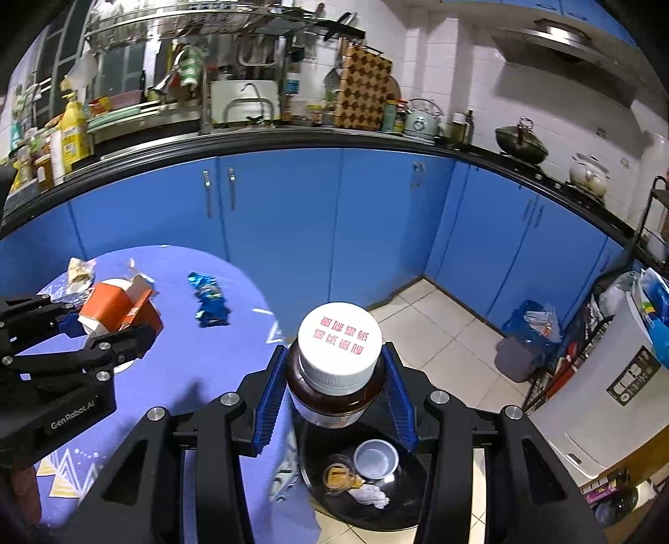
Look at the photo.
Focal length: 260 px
Estimate depth: the white cap located at (339, 368). In centimetres, please. Reply in plain English. Estimated at 8.0 centimeters.
Is the surface at (143, 142) set back farther from the camera than the white cup located at (374, 459)? yes
Estimate depth: the surface at (200, 437). In centimetres, please. Reply in plain English. Looks like 5.4 centimeters.
Quick one: the surface at (291, 460) or the surface at (501, 231), which is farther out from the camera? Reply in plain English. The surface at (501, 231) lies farther out.
Which is nearer to the camera, would you say: the surface at (123, 293) or the surface at (311, 406)? Reply in plain English. That's the surface at (311, 406).
Between the white cap located at (339, 368) and the surface at (395, 204), how far is it? In centimetres, please. Reply in plain English. Just about 95.3 centimeters.
How much distance separates the camera from the surface at (395, 204)? In centimetres, please. Reply in plain English. That's 94.2 centimeters.
